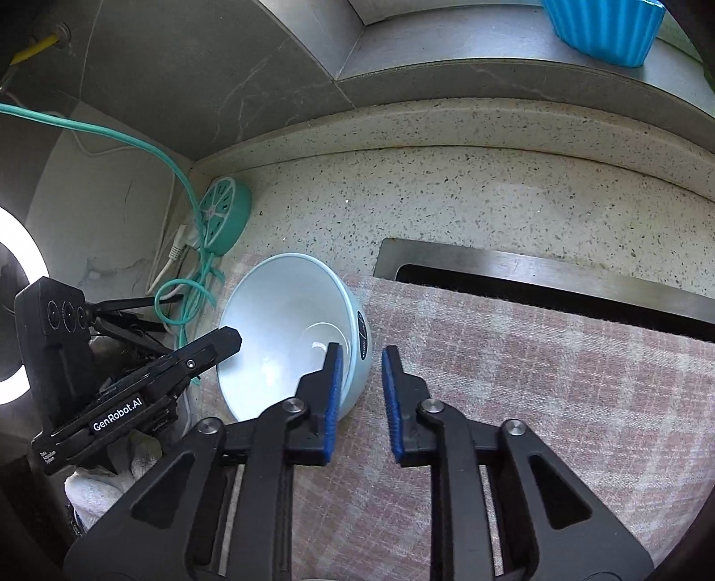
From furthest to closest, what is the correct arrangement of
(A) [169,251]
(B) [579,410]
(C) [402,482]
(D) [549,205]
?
1. (A) [169,251]
2. (D) [549,205]
3. (C) [402,482]
4. (B) [579,410]

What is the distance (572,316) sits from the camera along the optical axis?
127 mm

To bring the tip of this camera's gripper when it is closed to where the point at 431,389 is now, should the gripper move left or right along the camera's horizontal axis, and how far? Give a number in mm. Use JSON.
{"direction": "right", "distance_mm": 42}

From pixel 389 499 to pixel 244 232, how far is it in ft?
1.099

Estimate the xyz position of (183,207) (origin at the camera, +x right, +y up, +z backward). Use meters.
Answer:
(-0.310, 0.133, -0.405)

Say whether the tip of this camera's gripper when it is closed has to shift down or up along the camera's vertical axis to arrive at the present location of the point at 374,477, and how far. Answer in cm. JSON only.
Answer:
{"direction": "down", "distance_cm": 9.6}

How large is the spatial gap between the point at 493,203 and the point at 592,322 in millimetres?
117

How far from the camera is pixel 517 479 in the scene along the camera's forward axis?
47 mm

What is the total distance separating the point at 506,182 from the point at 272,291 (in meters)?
0.195

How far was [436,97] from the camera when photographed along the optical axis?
177 mm

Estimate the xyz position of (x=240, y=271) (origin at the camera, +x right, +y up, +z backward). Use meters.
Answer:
(-0.121, 0.012, -0.263)

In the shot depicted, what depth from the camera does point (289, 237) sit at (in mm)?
288

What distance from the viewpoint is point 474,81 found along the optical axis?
0.482ft

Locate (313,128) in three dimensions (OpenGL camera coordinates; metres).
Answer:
(-0.046, 0.157, -0.247)

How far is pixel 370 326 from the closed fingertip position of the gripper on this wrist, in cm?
5.5

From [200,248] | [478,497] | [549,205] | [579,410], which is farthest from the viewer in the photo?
[200,248]

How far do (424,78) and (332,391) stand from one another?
21.3cm

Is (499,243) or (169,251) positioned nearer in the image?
(499,243)

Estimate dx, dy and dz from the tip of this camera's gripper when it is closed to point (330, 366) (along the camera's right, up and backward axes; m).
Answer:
(-0.012, 0.003, 0.024)

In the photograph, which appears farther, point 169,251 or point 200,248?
point 169,251

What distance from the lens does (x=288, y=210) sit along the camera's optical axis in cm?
30.1

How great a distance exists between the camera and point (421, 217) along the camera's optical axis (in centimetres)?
21.9

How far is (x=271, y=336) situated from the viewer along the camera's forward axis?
18.2 centimetres

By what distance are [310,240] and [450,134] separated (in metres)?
0.167

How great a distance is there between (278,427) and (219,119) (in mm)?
350

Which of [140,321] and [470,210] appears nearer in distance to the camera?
[470,210]

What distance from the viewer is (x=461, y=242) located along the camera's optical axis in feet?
0.648
